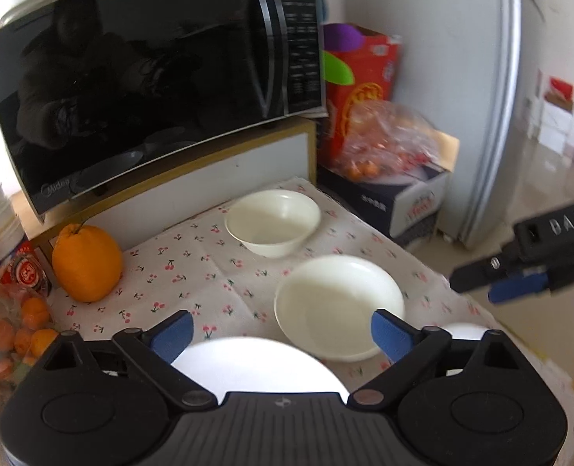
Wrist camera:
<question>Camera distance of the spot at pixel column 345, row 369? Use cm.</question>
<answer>23.7 cm</answer>
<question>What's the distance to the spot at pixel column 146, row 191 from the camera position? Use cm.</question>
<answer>38.3 cm</answer>
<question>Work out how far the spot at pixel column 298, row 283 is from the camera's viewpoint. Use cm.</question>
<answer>27.9 cm</answer>
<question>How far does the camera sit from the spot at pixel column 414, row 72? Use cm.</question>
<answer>63.6 cm</answer>
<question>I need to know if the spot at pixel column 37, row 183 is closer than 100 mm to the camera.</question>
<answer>no</answer>
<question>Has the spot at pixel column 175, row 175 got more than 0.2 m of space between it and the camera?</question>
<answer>yes</answer>
